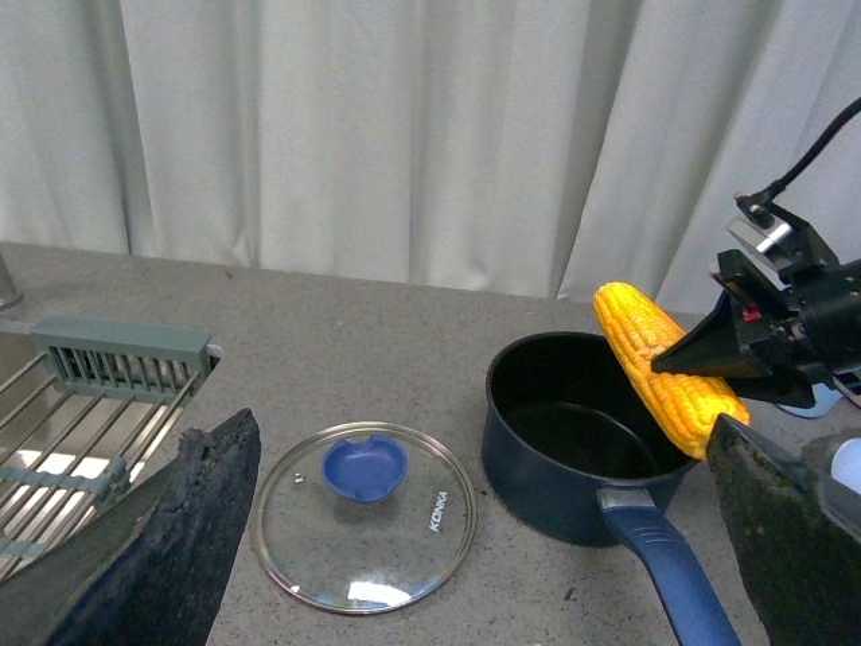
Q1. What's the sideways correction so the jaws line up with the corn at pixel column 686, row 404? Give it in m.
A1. Looks like 0.141 meters right.

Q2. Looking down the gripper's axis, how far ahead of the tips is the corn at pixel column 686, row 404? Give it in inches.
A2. 6.7 inches along the approach axis.

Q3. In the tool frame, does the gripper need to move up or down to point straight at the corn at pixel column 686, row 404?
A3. Go down.

